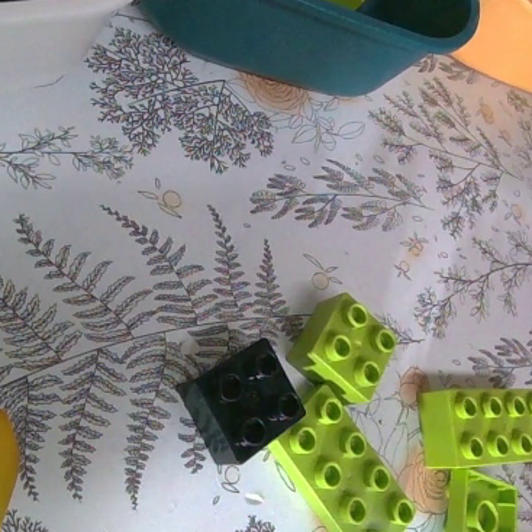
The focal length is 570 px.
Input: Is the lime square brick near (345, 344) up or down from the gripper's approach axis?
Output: down
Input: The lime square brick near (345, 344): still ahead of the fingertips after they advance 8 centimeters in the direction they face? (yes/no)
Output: Yes.
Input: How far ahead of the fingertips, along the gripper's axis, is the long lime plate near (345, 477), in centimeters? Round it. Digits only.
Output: 8
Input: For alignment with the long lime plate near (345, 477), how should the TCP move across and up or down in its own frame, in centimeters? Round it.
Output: right 2 / down 10
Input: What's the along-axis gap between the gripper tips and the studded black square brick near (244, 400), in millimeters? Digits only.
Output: 76
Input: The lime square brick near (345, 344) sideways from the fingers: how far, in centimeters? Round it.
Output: right 2
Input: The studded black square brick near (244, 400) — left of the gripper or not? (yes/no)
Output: Yes.
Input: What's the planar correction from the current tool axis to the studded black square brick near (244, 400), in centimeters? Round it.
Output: left 2 / down 6
